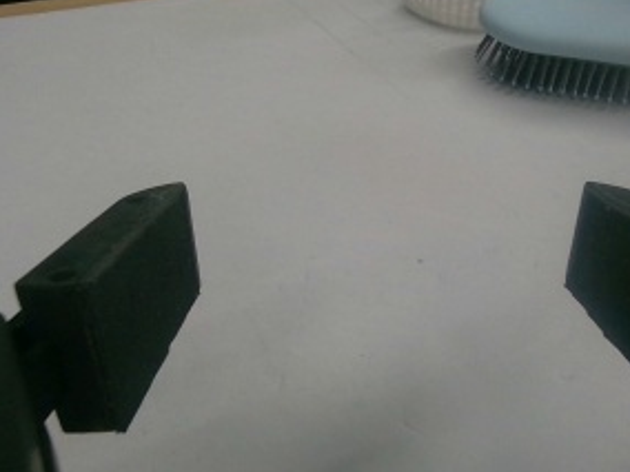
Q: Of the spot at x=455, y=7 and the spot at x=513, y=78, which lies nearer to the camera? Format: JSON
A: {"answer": "spot at x=513, y=78"}
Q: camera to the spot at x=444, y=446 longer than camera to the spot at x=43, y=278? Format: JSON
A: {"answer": true}
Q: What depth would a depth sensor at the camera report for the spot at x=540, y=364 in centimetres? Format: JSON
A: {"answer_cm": 14.2}
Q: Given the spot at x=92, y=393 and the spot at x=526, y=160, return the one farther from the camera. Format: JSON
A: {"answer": "spot at x=526, y=160"}
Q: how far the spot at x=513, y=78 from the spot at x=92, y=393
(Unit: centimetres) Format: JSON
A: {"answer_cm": 26.9}
